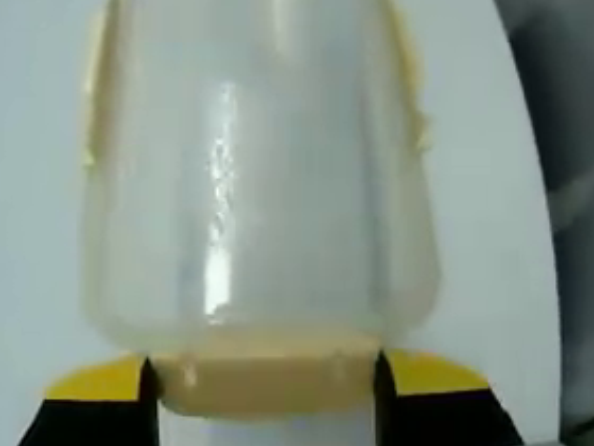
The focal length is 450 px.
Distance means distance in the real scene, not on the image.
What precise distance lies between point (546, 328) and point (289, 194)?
0.598 ft

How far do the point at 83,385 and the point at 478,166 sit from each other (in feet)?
0.813

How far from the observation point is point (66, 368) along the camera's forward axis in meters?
0.237

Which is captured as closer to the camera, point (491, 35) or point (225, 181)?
point (225, 181)

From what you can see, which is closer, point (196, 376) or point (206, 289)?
point (196, 376)

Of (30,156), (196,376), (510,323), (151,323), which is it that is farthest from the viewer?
(30,156)

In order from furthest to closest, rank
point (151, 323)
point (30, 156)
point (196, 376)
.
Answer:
point (30, 156)
point (151, 323)
point (196, 376)

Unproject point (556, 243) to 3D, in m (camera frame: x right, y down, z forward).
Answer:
(0.174, 0.020, 0.268)

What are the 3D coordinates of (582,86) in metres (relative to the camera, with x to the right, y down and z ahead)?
(0.200, -0.084, 0.257)

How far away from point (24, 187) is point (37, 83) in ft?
0.271

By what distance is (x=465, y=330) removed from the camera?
243 millimetres

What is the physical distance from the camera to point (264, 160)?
0.629 feet

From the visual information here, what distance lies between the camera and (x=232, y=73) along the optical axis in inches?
7.76

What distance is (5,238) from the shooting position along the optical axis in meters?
0.255

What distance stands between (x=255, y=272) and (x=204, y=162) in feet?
0.171

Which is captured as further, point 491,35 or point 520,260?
point 491,35

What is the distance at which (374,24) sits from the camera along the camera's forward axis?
0.686 feet

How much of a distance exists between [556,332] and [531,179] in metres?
0.099

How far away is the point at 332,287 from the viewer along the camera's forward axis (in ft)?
0.611

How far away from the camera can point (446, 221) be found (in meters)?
0.257

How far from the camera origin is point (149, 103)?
0.628 ft

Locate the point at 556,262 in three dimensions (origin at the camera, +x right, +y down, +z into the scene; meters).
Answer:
(0.173, 0.033, 0.265)
